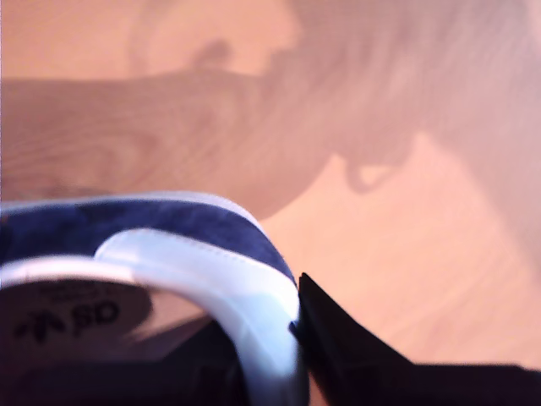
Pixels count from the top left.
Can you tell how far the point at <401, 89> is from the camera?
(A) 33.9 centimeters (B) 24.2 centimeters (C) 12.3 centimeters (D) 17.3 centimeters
B
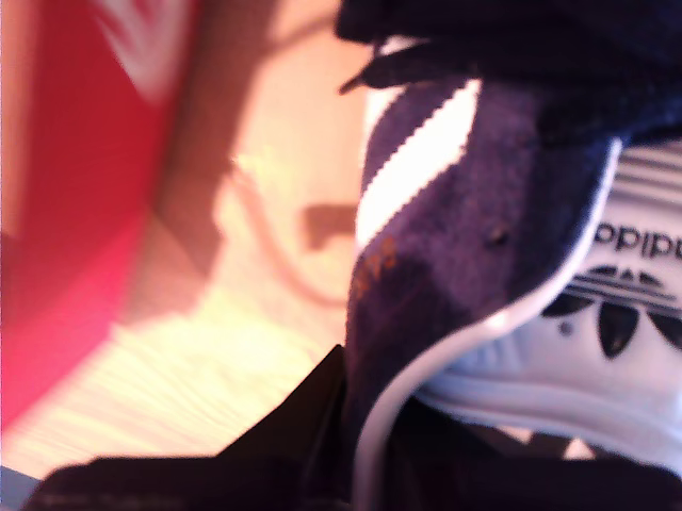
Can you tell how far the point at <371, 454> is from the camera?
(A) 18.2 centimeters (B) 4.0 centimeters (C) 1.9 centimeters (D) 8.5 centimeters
D
